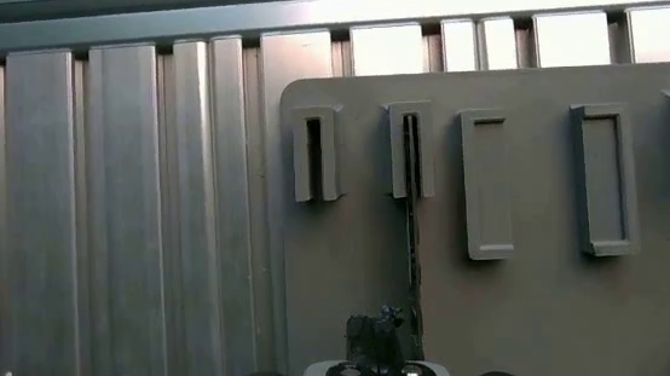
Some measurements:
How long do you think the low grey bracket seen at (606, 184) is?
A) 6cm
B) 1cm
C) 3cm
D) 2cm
A)
